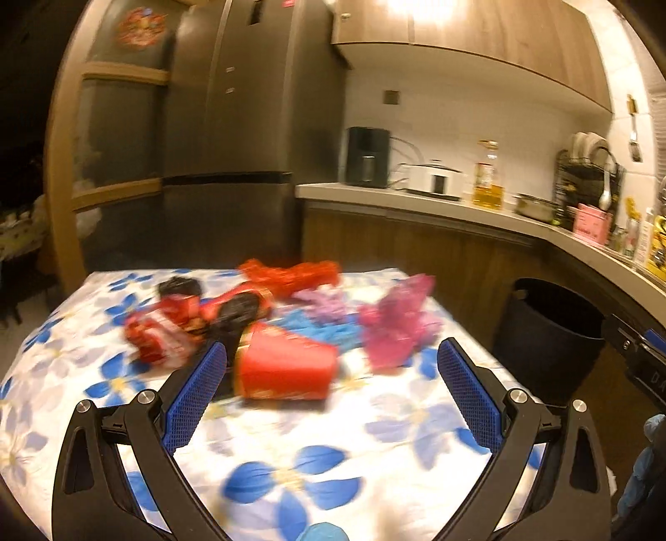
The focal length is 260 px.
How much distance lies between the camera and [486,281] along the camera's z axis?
33.78 inches

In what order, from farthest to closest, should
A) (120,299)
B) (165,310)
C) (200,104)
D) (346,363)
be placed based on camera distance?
(200,104) → (120,299) → (346,363) → (165,310)

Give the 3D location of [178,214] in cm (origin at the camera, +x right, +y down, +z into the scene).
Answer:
(-72.1, -27.4, 103.4)

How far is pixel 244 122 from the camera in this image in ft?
2.588

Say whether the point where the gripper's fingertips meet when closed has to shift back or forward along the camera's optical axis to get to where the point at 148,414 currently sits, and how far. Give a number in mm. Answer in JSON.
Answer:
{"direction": "back", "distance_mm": 77}

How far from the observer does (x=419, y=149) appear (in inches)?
49.08

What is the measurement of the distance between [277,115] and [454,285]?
896 mm

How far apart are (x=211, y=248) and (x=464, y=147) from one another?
138.9cm

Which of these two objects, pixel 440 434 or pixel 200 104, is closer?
pixel 440 434

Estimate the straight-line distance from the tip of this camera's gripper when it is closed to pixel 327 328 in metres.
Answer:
0.169

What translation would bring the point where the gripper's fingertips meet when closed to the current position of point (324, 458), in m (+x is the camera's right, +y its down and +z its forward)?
(-0.006, 0.117, 0.040)

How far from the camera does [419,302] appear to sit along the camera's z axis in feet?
0.902

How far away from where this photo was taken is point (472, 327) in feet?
3.072

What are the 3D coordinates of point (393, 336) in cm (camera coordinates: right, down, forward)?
(6.7, 6.9, 26.6)

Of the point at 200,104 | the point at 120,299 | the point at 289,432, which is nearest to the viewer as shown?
the point at 289,432

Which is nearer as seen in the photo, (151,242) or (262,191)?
(262,191)

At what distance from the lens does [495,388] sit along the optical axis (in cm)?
6.8

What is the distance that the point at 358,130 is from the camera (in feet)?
3.608

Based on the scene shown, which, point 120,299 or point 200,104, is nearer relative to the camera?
point 120,299

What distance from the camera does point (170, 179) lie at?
3.272 feet

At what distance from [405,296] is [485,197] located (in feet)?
3.537

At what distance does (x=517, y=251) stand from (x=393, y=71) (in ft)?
3.871

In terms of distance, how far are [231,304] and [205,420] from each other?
11.6cm

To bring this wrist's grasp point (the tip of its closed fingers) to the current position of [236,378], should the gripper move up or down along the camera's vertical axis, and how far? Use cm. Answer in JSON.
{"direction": "down", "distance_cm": 5.7}

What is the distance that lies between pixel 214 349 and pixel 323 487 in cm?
14.5

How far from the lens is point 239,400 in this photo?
0.214 meters

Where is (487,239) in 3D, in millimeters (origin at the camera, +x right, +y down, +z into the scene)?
(568, -120, 810)
